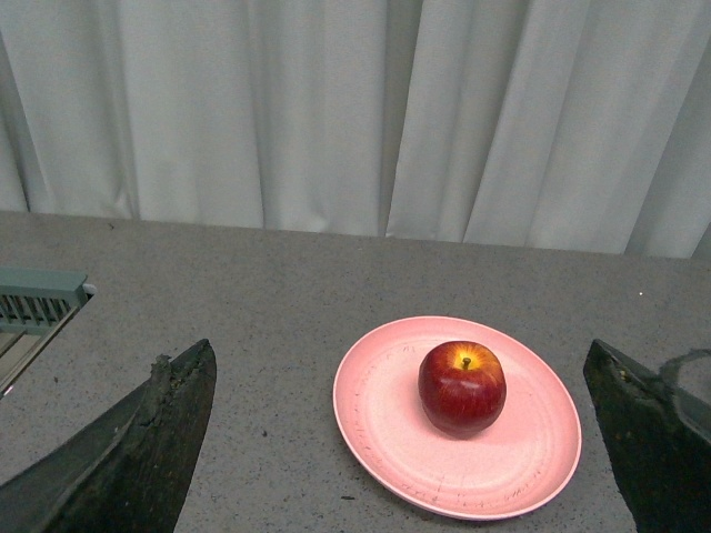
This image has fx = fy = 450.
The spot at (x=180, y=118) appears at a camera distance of 63.1 centimeters.
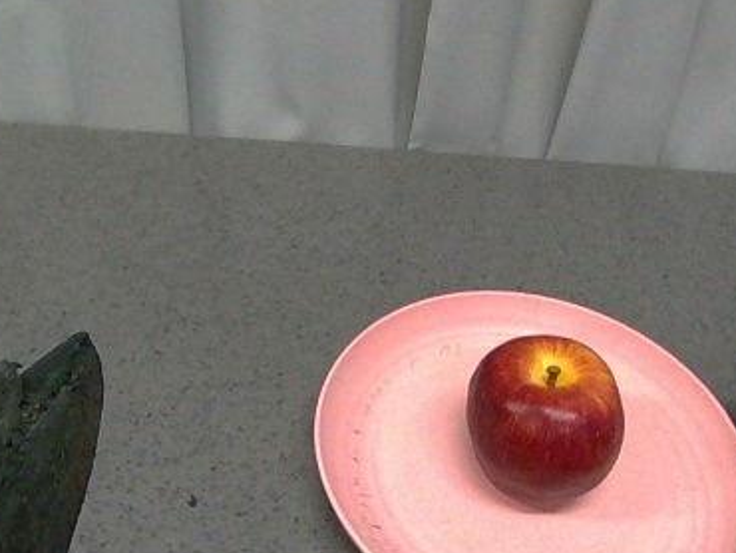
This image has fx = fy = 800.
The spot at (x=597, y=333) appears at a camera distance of 50.2 centimeters.
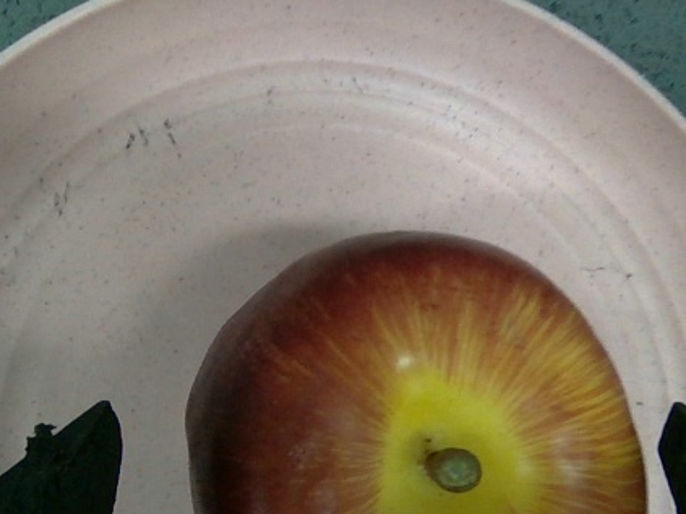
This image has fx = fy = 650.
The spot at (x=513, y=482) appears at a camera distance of 8.8 centimeters.
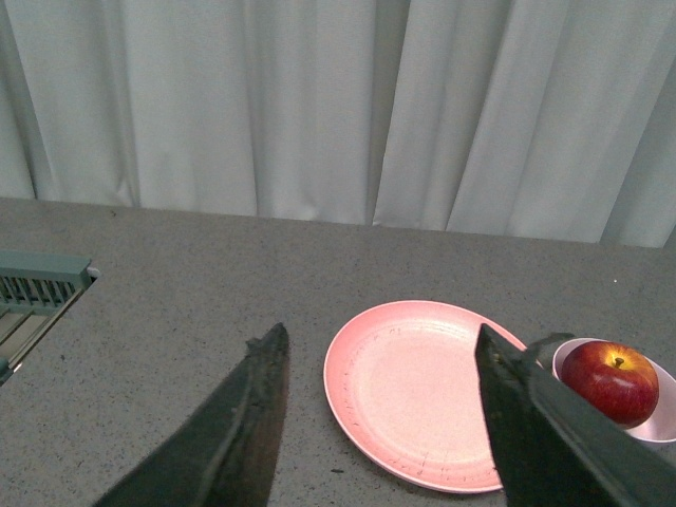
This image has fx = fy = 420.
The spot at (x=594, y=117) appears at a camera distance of 60.5 centimeters.
